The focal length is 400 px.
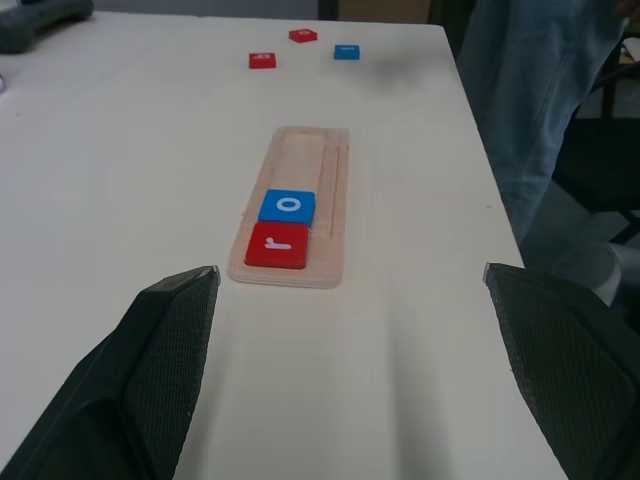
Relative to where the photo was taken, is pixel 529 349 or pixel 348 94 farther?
pixel 348 94

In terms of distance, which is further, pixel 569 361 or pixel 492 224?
pixel 492 224

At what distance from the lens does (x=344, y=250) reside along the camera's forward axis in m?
0.20

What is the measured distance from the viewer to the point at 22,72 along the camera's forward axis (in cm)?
39.6

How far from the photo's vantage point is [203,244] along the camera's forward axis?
0.21 meters

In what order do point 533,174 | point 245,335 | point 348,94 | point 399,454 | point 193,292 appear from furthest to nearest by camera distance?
point 533,174 → point 348,94 → point 245,335 → point 399,454 → point 193,292

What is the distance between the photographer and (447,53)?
0.45m

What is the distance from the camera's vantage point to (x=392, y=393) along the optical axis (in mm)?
150

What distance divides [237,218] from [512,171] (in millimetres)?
747

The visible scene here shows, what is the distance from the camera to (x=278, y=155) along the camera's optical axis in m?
0.27

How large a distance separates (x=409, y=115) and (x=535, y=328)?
27.9 centimetres

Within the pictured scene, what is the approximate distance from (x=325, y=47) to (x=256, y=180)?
11.53 inches

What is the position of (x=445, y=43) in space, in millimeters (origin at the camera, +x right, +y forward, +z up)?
(155, 483, 246)

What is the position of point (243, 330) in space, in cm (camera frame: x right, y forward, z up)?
(-3.3, 17.1, -3.9)

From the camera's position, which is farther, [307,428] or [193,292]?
[307,428]

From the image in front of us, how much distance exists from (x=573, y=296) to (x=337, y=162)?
0.20m

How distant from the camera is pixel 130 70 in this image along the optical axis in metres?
0.40

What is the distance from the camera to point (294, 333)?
170mm

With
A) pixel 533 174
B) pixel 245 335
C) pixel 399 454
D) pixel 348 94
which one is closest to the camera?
pixel 399 454

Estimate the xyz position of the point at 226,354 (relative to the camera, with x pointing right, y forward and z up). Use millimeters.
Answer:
(-39, 162, -47)

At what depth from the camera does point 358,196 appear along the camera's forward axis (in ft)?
0.81

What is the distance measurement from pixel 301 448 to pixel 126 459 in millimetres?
86

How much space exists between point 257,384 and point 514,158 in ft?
2.67
